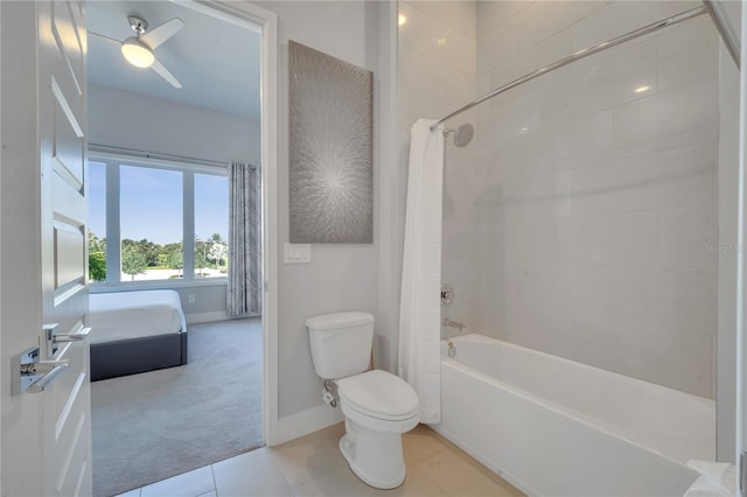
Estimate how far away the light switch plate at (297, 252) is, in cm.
177.2
